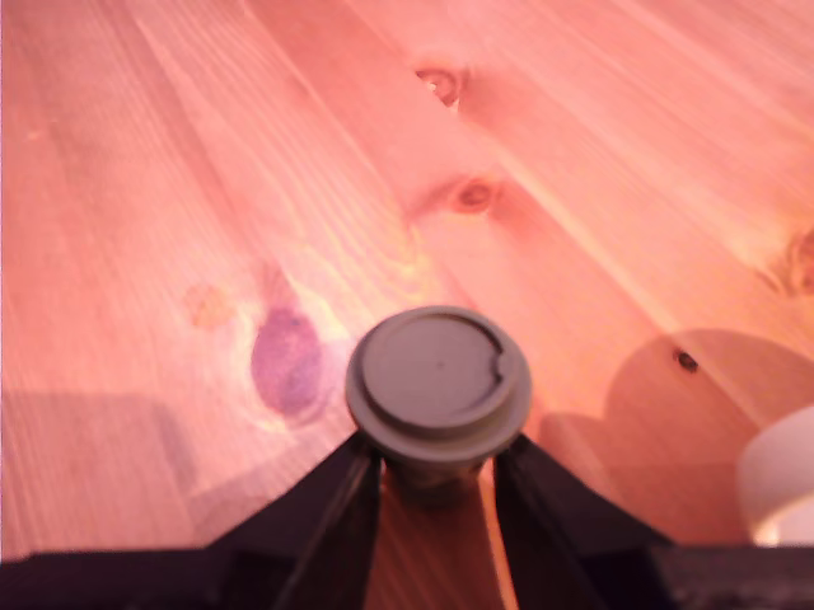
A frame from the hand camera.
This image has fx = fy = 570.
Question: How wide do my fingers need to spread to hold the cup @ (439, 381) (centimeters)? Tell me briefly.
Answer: The true width of the cup @ (439, 381) is 3.2 cm.

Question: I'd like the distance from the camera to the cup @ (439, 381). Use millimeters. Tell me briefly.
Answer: In this image, the depth of the cup @ (439, 381) is roughly 103 mm.

